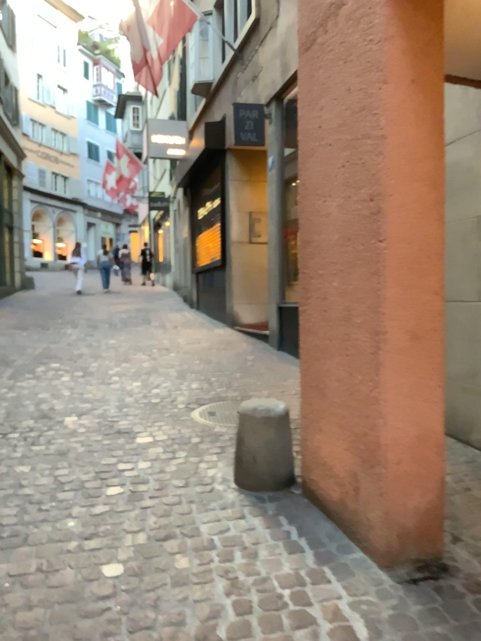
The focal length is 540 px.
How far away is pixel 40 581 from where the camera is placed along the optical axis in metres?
2.04

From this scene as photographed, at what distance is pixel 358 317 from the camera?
2156 millimetres

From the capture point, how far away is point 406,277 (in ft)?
6.75

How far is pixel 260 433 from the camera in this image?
275 centimetres

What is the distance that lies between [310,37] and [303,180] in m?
0.64

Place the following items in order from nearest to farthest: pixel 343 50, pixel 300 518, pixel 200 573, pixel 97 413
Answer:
pixel 200 573 < pixel 343 50 < pixel 300 518 < pixel 97 413

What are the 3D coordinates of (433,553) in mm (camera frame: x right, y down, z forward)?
(760, 941, 2113)

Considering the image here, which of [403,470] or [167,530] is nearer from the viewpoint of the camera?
[403,470]

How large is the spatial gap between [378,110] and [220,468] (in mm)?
2033

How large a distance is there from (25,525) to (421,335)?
75.8 inches

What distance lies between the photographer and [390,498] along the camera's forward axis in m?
2.10

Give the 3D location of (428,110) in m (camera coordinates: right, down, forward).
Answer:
(0.71, -0.77, 2.03)

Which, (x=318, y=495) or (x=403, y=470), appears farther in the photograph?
(x=318, y=495)

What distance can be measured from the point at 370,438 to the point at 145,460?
1.56 m

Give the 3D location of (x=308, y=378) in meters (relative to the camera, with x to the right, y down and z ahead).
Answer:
(0.32, 0.30, 2.51)

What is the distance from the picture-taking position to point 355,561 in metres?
2.10

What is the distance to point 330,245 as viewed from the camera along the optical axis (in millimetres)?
2387

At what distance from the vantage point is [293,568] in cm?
206

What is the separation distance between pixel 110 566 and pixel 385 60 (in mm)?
2188

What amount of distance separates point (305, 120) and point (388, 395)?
4.32 feet

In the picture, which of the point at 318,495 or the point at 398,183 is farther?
the point at 318,495

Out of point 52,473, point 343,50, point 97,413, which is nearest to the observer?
point 343,50

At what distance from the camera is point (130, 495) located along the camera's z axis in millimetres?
2725
